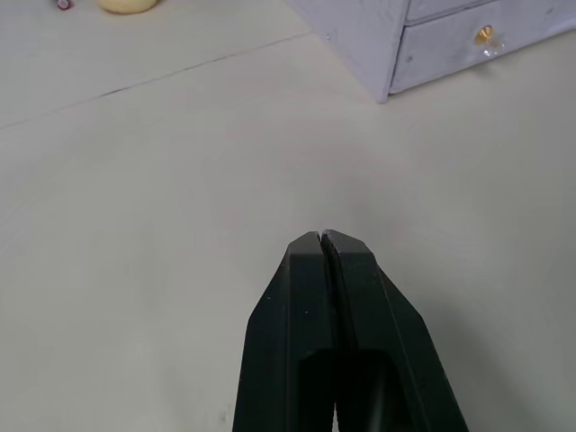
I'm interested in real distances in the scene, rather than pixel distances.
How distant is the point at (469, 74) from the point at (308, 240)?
0.288 m
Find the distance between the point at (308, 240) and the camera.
0.085 m
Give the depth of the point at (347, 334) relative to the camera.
0.061 m
